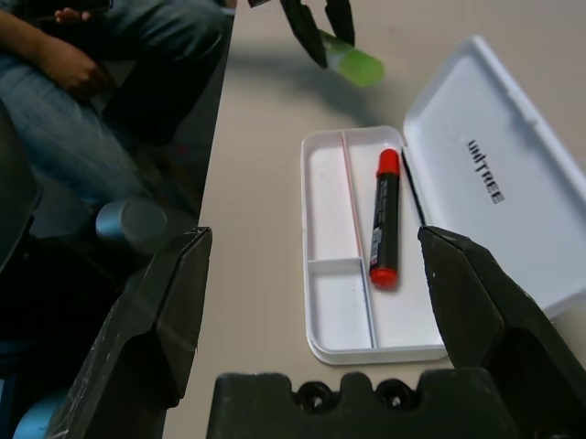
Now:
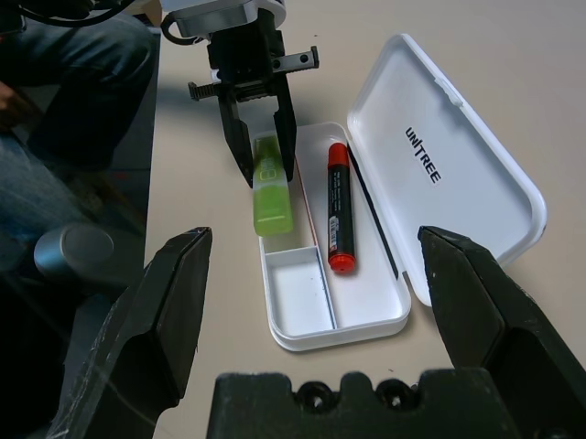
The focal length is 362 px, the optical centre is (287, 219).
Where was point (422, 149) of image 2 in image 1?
[485, 165]
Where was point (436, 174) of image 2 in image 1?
[498, 194]
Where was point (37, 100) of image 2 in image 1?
[115, 74]
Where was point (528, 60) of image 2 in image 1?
out of view
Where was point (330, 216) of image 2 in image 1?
[375, 227]
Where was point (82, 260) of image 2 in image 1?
[137, 232]
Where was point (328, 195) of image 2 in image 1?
[375, 204]
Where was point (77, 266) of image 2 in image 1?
[132, 239]
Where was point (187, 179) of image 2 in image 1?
[240, 170]
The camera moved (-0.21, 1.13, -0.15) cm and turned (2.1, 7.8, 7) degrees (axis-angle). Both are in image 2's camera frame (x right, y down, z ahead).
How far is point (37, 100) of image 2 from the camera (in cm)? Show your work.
Match in image 1: (115, 74)
Lens distortion: small
With the camera's turn undone = (115, 74) rotated by (-2.1, -7.8, -7) degrees = (36, 105)
Disparity in y = 105 - 100 = 5 px, too small to triangulate
Depth by eye ≈ 81.6 cm
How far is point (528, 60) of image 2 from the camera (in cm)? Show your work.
Match in image 1: out of view, so can't triangulate
Depth by eye ≈ 39.4 cm
